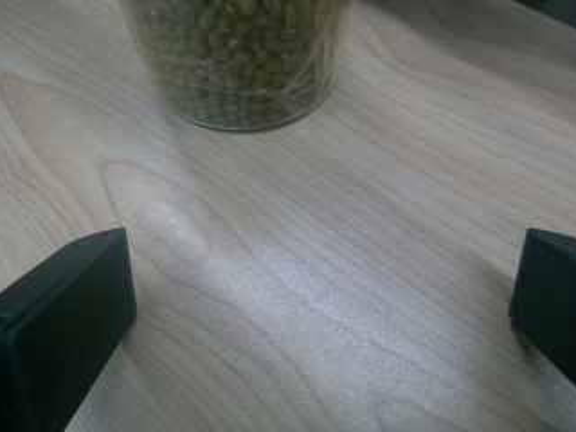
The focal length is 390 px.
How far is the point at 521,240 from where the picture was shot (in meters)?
0.12

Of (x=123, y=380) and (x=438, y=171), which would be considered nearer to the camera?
(x=123, y=380)

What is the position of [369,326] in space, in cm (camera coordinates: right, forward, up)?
(2.2, 10.6, -3.0)

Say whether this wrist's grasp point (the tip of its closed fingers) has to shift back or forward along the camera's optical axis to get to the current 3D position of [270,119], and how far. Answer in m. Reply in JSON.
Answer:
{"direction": "forward", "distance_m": 0.024}

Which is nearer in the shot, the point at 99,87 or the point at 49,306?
the point at 49,306

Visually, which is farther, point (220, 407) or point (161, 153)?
point (161, 153)

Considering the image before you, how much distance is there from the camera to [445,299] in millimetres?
109

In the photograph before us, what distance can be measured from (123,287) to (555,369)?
100mm

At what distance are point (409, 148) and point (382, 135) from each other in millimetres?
10

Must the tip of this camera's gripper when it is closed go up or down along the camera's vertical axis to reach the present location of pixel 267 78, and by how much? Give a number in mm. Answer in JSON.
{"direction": "up", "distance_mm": 52}

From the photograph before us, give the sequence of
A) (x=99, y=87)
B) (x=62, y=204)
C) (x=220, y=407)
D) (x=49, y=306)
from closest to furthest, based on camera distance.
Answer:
(x=49, y=306) < (x=220, y=407) < (x=62, y=204) < (x=99, y=87)

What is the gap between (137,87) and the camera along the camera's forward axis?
14.7cm

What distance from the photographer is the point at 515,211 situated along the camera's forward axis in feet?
0.40

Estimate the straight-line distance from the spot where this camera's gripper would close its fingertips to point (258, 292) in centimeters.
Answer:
2.1

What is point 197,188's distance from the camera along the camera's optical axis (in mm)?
126

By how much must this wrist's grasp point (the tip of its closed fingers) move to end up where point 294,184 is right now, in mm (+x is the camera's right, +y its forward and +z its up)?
(-7, 14, 19)

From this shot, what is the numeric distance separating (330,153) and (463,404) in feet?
0.27

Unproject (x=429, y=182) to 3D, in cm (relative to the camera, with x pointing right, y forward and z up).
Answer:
(4.6, 12.7, 1.1)

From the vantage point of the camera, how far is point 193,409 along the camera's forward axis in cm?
9.7

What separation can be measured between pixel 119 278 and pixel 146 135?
0.225 feet

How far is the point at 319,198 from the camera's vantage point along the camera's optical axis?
0.407 ft

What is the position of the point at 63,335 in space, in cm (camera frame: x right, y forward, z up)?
(-3.7, 6.5, -2.0)

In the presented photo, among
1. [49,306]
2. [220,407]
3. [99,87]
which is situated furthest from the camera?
[99,87]

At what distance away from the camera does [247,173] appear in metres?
0.13

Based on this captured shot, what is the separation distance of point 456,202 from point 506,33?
3.48 inches

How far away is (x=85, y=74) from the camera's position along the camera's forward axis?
5.90 inches
